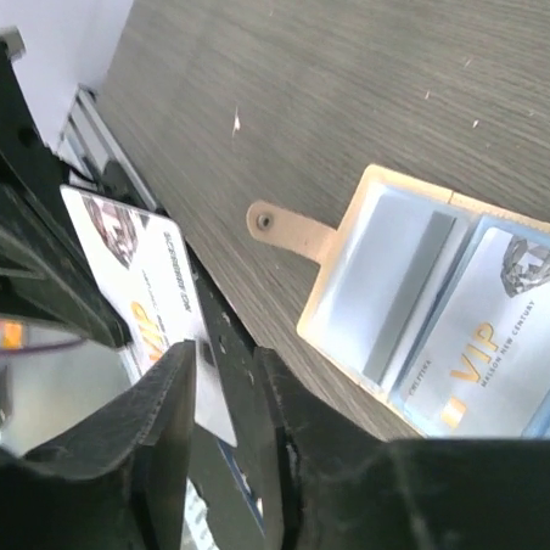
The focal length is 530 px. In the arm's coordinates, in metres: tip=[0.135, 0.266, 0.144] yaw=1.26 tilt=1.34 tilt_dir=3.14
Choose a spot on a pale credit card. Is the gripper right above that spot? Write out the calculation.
Pale credit card: at (529, 295)
Going straight down, the gripper lands at: (219, 353)
Error right in the picture ≈ 0.036 m
Error up in the picture ≈ 0.032 m
Picture right, in the arm's axes = (cos(yaw), sin(yaw)) = (cos(1.26), sin(1.26)) = (0.306, 0.952)
Picture up, in the arm's axes = (-sin(yaw), cos(yaw)) = (-0.952, 0.306)
Move = error right · picture right + error up · picture up = 0.036 · (0.306, 0.952) + 0.032 · (-0.952, 0.306) = (-0.019, 0.044) m
Target = tip + move = (0.135, 0.266) + (-0.019, 0.044) = (0.116, 0.310) m
Distance to move = √((-0.019)² + 0.044²) = 0.048 m
Lined up (within 0.02 m)? 0.048 ≥ 0.02, so no
